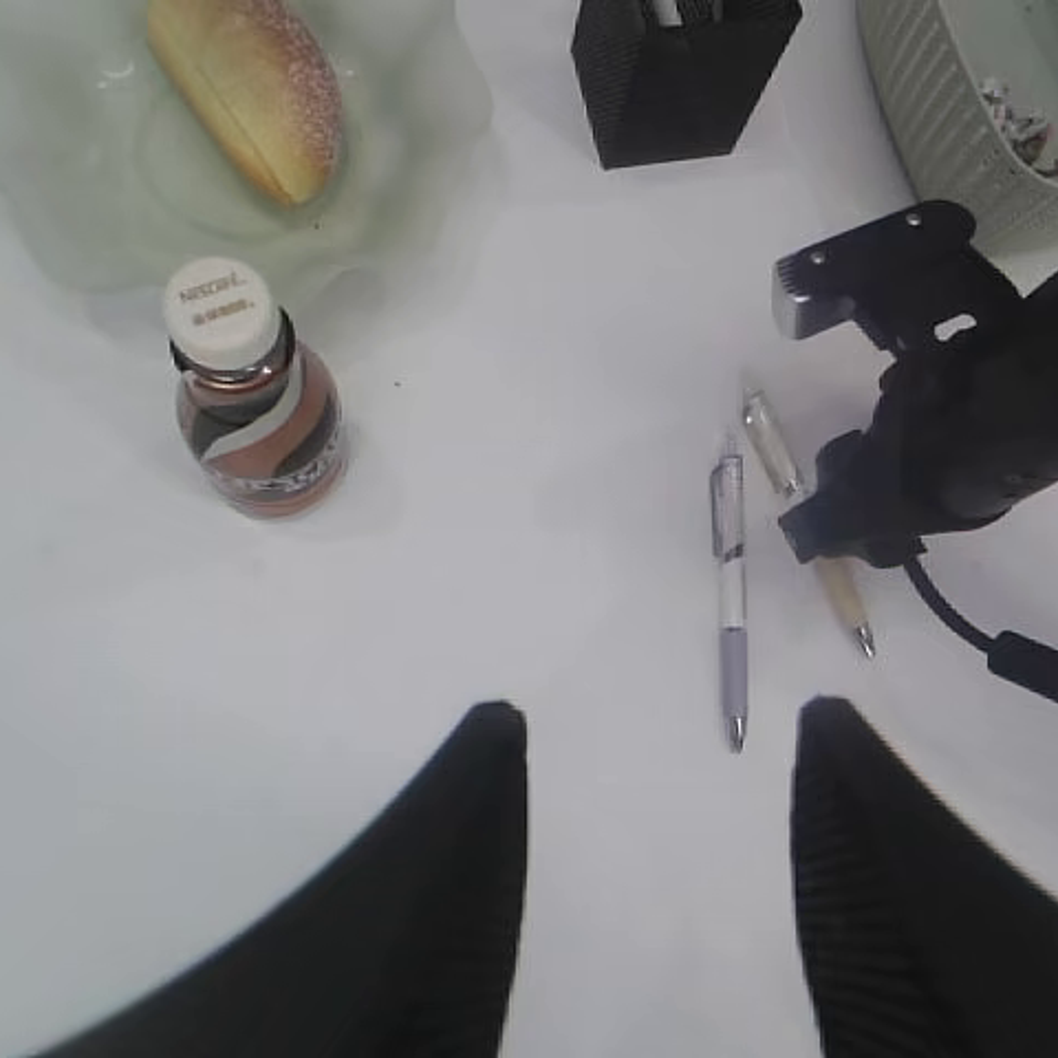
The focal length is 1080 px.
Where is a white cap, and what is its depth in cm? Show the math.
Location: (223, 314)
Endpoints: (221, 258), (221, 371)
Apparent span = 371 - 258 = 113 px
Physical span ≈ 3.4 cm
Depth = focal length * physical span / apparent span = 1080 * 3.4 / 113 = 32.5 cm
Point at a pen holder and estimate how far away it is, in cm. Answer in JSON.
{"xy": [673, 93], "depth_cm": 49.9}
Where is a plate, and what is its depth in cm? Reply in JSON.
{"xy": [65, 115], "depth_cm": 48.2}
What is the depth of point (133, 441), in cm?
47.1
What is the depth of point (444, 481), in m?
0.494
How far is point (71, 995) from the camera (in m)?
0.414
